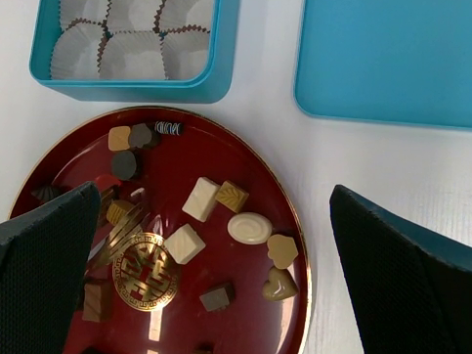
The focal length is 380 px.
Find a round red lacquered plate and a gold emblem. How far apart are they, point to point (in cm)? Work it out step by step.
Round red lacquered plate: at (254, 337), depth ≈ 31.2 cm
Gold emblem: at (146, 274), depth ≈ 34.9 cm
Offset across the image ≈ 10.4 cm
Depth offset = 34.9 - 31.2 = 3.7 cm
Distance = √(offset across the image² + depth offset²) = √(10.4² + 3.7²) = 11.0 cm
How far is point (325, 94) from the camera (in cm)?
33.0
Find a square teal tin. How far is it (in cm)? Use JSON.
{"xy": [209, 86], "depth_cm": 32.2}
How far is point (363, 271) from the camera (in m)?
0.117
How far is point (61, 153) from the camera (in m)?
0.380
